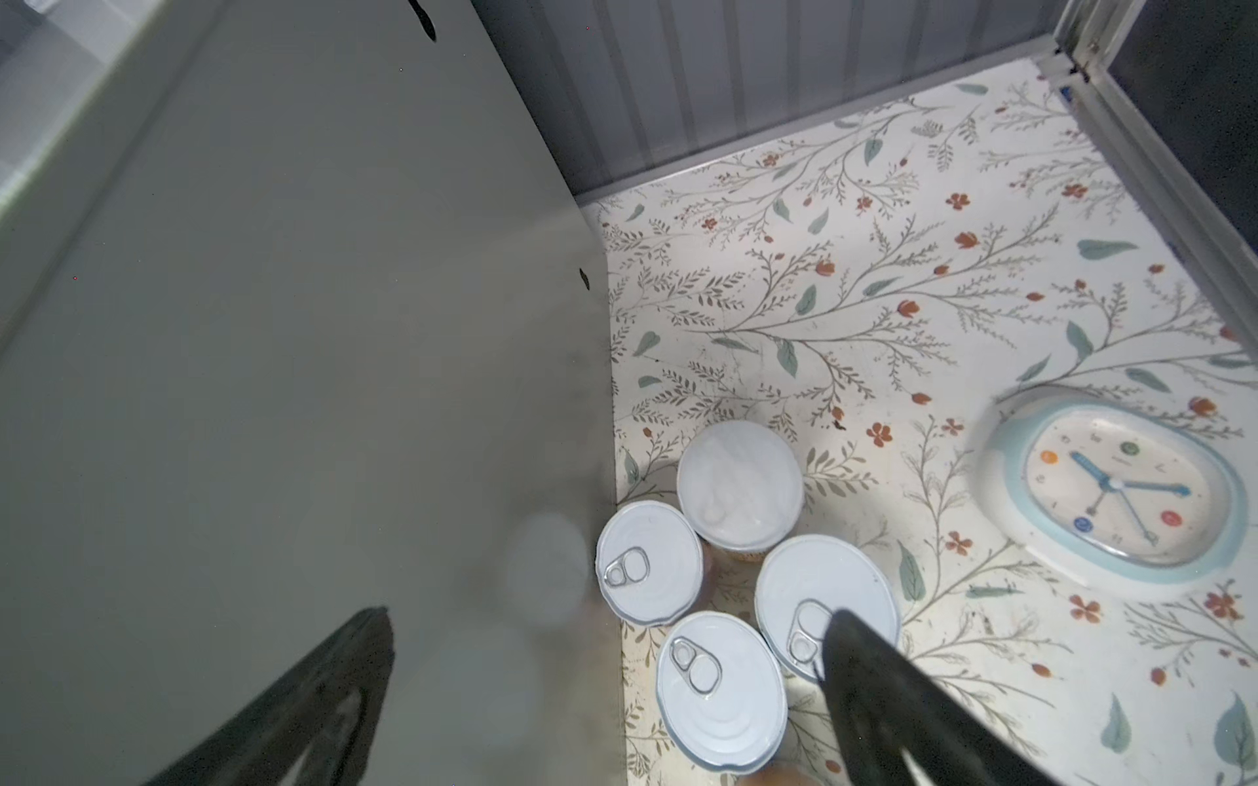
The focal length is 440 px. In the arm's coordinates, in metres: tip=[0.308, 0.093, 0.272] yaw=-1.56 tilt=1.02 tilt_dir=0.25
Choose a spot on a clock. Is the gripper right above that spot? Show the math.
Clock: pixel (1115, 488)
Spot straight below the gripper: (725, 639)
Error right in the picture ≈ 0.221 m
Error up in the picture ≈ 0.066 m
Picture right, in the arm's axes = (cos(yaw), sin(yaw)) = (cos(-1.56), sin(-1.56)) = (0.011, -1.000)
Picture up, in the arm's axes = (-sin(yaw), cos(yaw)) = (1.000, 0.011)
Move = error right * picture right + error up * picture up = 0.221 * (0.011, -1.000) + 0.066 * (1.000, 0.011) = (0.068, -0.220) m
Target = tip + move = (0.308, 0.093) + (0.068, -0.220) = (0.376, -0.127) m
Length of the move = sqrt(0.068^2 + (-0.220)^2) = 0.230 m
Lined up (within 0.02 m)? 0.230 >= 0.02, so no
